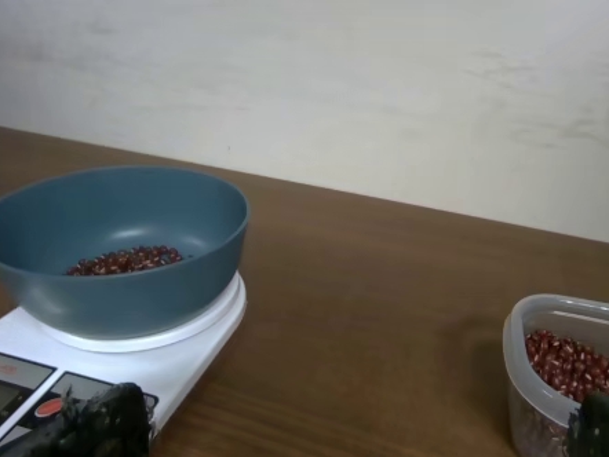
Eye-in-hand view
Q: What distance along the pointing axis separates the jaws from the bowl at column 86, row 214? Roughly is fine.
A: 26 centimetres
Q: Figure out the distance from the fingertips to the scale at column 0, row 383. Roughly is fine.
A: 29 centimetres
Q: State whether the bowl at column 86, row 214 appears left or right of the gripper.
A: left
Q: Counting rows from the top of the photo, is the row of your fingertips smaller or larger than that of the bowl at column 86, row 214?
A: larger
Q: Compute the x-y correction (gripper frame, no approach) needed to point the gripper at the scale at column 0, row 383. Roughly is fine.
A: 23 centimetres left; 12 centimetres down
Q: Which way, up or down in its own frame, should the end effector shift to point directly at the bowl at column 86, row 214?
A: down
